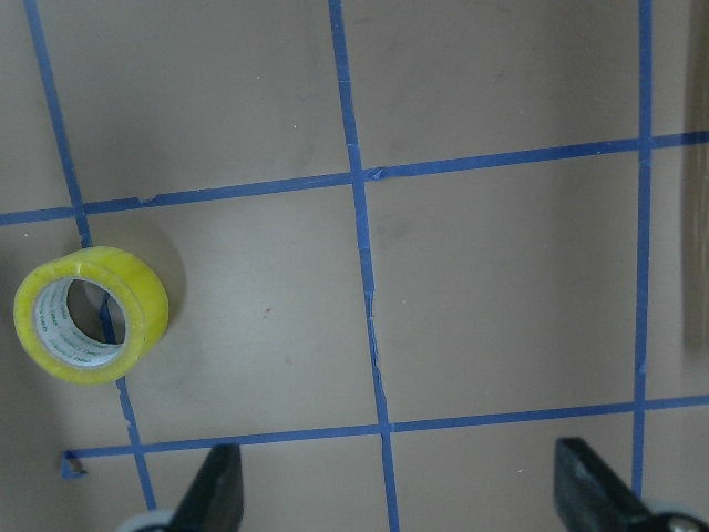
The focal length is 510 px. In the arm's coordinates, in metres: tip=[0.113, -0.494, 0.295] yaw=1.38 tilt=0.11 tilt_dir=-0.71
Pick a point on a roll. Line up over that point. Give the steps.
Roll: at (70, 355)
Going straight down, the gripper lands at: (389, 268)
Offset right in the picture ~ -0.280 m
Offset up in the picture ~ -0.069 m
Picture right, in the arm's axes = (cos(yaw), sin(yaw)) = (cos(1.38), sin(1.38)) = (0.190, 0.982)
Picture up, in the arm's axes = (-sin(yaw), cos(yaw)) = (-0.982, 0.190)
Move = offset right * picture right + offset up * picture up = -0.280 * (0.190, 0.982) + (-0.069) * (-0.982, 0.190) = (0.015, -0.288) m
Goal = tip + move = (0.113, -0.494) + (0.015, -0.288) = (0.128, -0.782) m
Distance to move = sqrt(0.015**2 + (-0.288)**2) = 0.288 m
Lined up to begin with (within 0.02 m)? 0.288 >= 0.02, so no
